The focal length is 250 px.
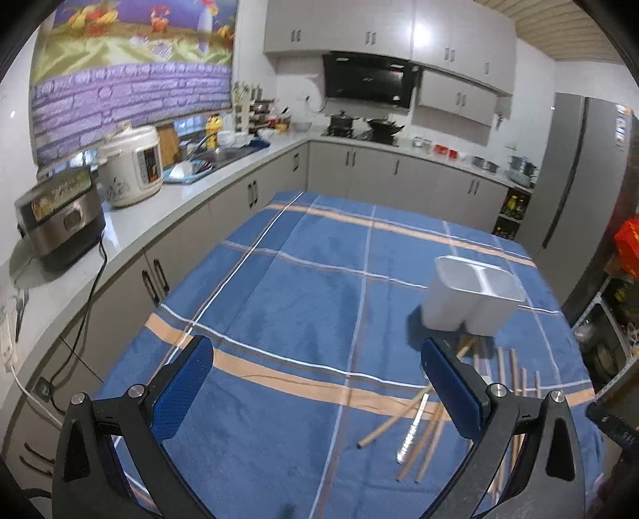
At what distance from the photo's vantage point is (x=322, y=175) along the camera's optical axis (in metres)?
2.199

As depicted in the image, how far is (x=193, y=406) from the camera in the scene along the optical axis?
0.221 meters

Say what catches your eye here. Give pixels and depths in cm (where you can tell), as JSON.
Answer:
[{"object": "rice cooker", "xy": [132, 164], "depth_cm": 60.5}, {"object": "white two-compartment holder", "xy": [473, 296], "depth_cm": 28.0}, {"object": "counter", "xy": [132, 216], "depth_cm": 63.2}, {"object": "blue plaid tablecloth", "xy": [304, 304], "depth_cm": 36.8}, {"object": "metal utensil", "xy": [411, 433], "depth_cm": 21.6}, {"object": "fridge", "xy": [579, 188]}]

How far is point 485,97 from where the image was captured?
4.980ft

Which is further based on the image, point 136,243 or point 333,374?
point 136,243

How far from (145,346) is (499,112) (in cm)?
319.8

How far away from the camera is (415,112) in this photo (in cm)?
204.8

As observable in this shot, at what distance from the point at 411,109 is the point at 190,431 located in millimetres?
2810

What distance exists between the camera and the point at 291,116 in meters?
2.360

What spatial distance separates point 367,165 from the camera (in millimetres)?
2042

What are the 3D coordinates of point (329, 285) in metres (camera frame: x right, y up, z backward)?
(0.018, -0.032, -0.405)

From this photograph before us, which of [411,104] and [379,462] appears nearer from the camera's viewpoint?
[379,462]

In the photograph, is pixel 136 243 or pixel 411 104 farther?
pixel 411 104

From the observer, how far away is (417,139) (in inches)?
85.92

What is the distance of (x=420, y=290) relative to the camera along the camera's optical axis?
414mm

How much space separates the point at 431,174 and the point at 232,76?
1.884 meters

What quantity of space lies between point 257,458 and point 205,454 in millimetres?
57

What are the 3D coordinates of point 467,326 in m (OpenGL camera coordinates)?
(0.241, -0.098, -0.338)
